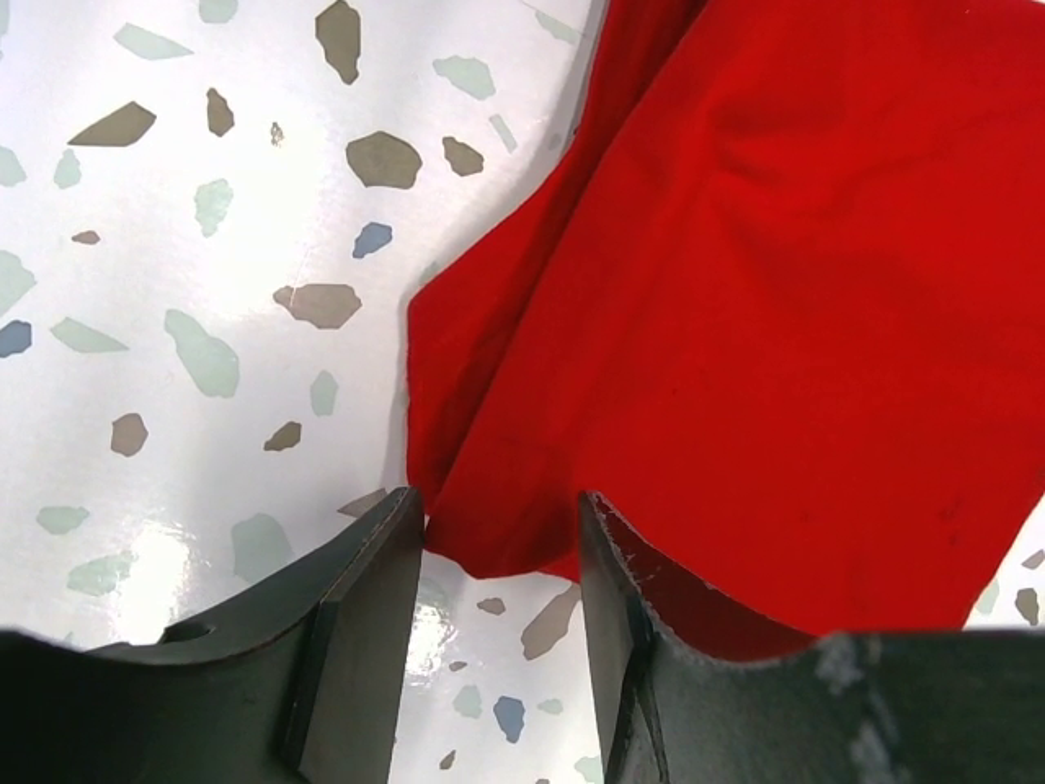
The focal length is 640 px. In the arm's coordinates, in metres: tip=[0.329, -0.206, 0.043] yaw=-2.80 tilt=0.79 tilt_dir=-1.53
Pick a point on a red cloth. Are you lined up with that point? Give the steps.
Red cloth: pixel (756, 322)
Going straight down, the gripper lands at: (479, 484)
Offset right in the image: about 0.079 m
Offset up in the image: about 0.043 m
Image right, in the arm's axes = (cos(yaw), sin(yaw)) = (cos(-2.80), sin(-2.80)) = (-0.942, -0.335)
Image up, in the arm's axes = (-sin(yaw), cos(yaw)) = (0.335, -0.942)
Move = offset right * image right + offset up * image up = 0.079 * (-0.942, -0.335) + 0.043 * (0.335, -0.942) = (-0.060, -0.067) m
Target = tip + move = (0.329, -0.206) + (-0.060, -0.067) = (0.269, -0.273) m
Distance to move = sqrt((-0.060)^2 + (-0.067)^2) = 0.090 m
Lined up (within 0.02 m)? 0.090 >= 0.02, so no
